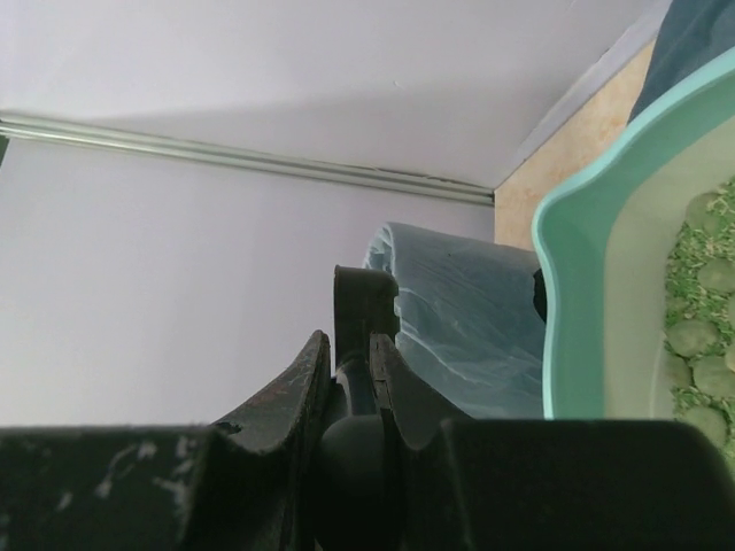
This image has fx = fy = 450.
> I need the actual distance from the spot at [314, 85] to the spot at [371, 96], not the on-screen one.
9.1 cm
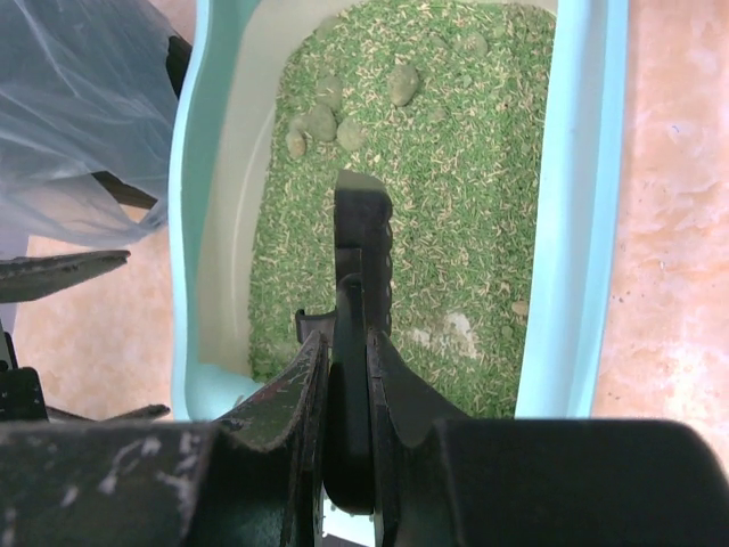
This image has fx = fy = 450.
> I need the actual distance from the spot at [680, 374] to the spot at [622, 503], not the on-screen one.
37.2 cm
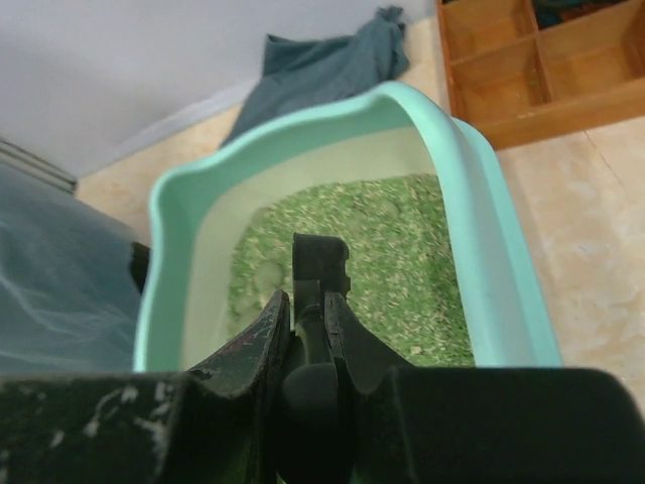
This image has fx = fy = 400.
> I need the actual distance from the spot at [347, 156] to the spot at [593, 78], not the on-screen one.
25.2 cm
